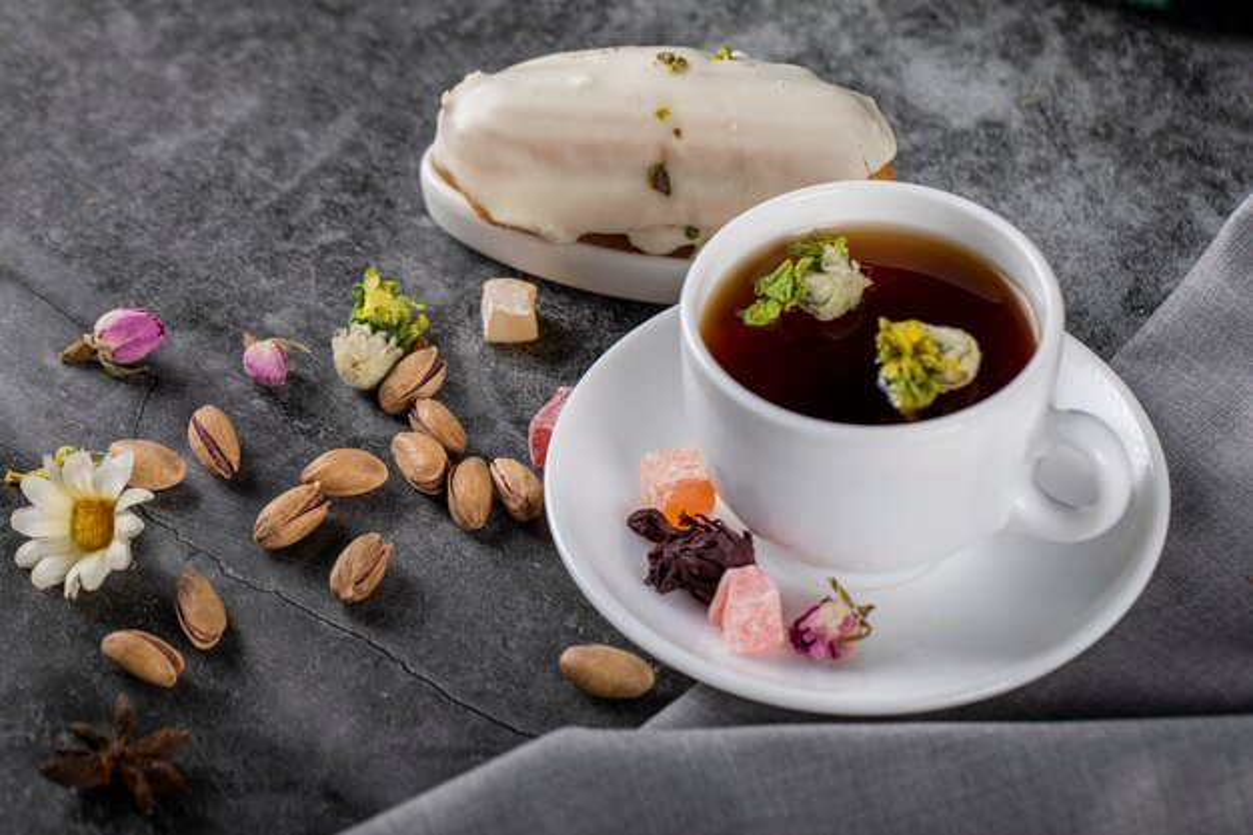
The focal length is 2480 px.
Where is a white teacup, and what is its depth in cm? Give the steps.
Location: (895, 463)
Edge pixels: (679, 303), (1107, 527)
Span in the image = sqrt((1107 - 679)**2 + (527 - 303)**2) = 483 px
Actual span ~ 10.8 cm
Distance = focal length * actual span / span in the image = 2480 * 10.8 / 483 = 55.5 cm
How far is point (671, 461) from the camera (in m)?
0.596
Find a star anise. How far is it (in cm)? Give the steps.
Location: (121, 759)
Edge pixels: (41, 765), (181, 771)
Span in the image = sqrt((181 - 41)**2 + (771 - 765)**2) = 140 px
Actual span ~ 3.2 cm
Distance = focal length * actual span / span in the image = 2480 * 3.2 / 140 = 56.7 cm
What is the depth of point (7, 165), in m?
0.746
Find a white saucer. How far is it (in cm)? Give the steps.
Location: (911, 621)
Edge pixels: (551, 507), (1133, 597)
Span in the image = sqrt((1133 - 551)**2 + (597 - 507)**2) = 589 px
Actual span ~ 13.5 cm
Distance = focal length * actual span / span in the image = 2480 * 13.5 / 589 = 56.8 cm
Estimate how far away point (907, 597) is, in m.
0.575
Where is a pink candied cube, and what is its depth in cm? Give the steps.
Location: (749, 611)
Edge pixels: (737, 569), (759, 653)
Span in the image = sqrt((759 - 737)**2 + (653 - 569)**2) = 87 px
Actual span ~ 2.0 cm
Distance = focal length * actual span / span in the image = 2480 * 2.0 / 87 = 57.0 cm
